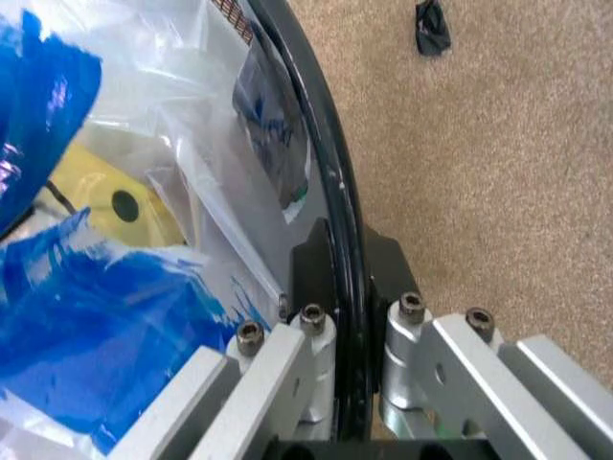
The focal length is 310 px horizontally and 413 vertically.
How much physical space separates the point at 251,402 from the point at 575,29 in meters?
0.41

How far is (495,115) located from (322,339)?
0.33 metres

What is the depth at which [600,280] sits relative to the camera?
281mm

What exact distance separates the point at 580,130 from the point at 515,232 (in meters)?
0.09

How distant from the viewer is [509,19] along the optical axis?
1.082 feet

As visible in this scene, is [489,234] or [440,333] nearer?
[440,333]

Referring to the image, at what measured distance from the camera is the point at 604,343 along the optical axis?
27.6 centimetres

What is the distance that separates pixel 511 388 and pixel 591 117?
0.34 m

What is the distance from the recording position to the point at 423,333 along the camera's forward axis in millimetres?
86

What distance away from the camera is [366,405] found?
0.335 feet

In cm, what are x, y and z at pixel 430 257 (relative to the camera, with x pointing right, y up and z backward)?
(14.1, -2.1, -33.9)

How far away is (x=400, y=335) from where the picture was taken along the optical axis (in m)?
0.09

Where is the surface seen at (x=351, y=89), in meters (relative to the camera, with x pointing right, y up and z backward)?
(0.062, 0.135, -0.393)

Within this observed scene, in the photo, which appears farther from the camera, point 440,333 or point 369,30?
point 369,30

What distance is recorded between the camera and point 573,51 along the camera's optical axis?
0.30m

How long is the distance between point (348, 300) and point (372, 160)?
0.29 metres

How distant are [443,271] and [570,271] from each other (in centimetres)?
11.0

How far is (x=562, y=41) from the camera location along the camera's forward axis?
309mm

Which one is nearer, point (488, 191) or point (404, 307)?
point (404, 307)

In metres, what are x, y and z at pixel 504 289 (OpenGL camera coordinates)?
(0.203, -0.044, -0.309)

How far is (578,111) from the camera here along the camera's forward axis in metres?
0.30
